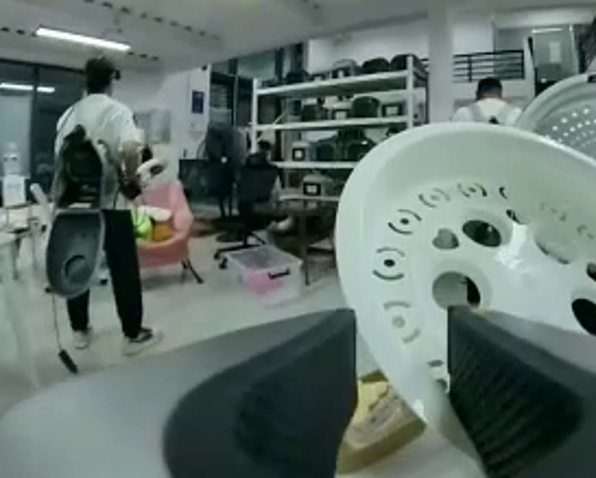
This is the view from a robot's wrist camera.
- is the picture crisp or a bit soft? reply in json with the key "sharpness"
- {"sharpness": "a bit soft"}
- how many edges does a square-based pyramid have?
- eight edges
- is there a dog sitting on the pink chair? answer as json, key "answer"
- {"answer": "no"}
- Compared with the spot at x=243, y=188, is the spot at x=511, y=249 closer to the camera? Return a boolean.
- true
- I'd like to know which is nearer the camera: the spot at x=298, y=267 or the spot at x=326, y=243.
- the spot at x=298, y=267
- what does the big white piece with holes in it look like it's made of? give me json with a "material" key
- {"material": "plastic"}
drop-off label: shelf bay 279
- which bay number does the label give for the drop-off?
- the label says bay 279.
